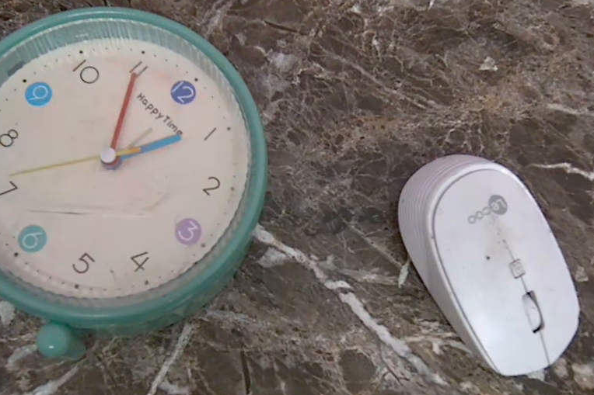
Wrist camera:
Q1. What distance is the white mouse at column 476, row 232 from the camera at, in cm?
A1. 22.1 centimetres

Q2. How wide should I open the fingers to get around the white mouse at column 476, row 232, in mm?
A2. 59 millimetres

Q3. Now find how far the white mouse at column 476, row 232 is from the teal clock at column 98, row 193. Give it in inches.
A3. 6.1 inches

